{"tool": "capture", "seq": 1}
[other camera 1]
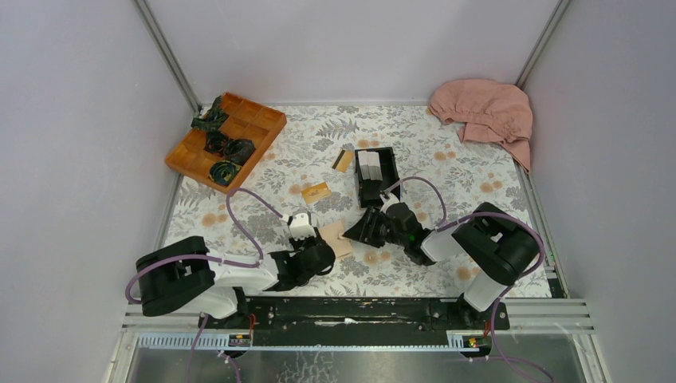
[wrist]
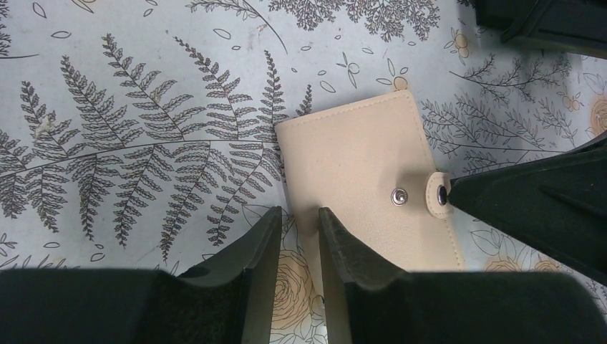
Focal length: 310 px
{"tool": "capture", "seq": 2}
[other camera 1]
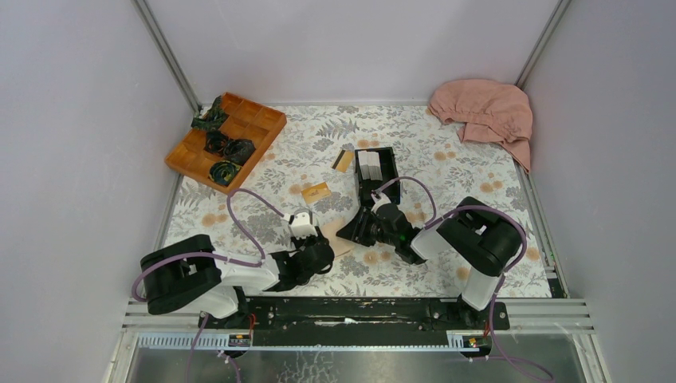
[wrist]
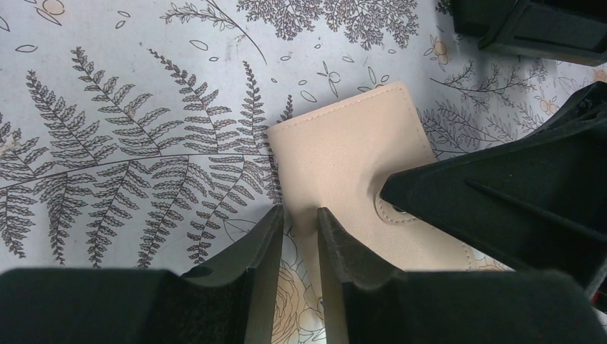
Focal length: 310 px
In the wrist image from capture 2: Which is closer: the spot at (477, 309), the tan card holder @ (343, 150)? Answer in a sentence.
From the camera's viewpoint, the closer of the spot at (477, 309) and the tan card holder @ (343, 150) is the spot at (477, 309).
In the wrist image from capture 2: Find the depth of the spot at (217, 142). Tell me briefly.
The depth at the spot at (217, 142) is 14.6 centimeters.
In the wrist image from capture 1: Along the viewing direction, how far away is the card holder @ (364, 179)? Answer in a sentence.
The card holder @ (364, 179) appears at a camera distance of 15.2 centimeters.
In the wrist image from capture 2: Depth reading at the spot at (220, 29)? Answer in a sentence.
From the lens, the spot at (220, 29) is about 15.3 centimeters away.
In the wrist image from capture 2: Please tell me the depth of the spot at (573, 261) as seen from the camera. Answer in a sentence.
Measured from the camera, the spot at (573, 261) is 11.3 centimeters away.
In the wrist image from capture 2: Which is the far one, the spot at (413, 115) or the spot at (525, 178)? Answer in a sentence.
From the camera's viewpoint, the farther of the spot at (413, 115) and the spot at (525, 178) is the spot at (413, 115).
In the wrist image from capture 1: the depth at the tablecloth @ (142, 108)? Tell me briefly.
The tablecloth @ (142, 108) is at a depth of 13.7 centimeters.
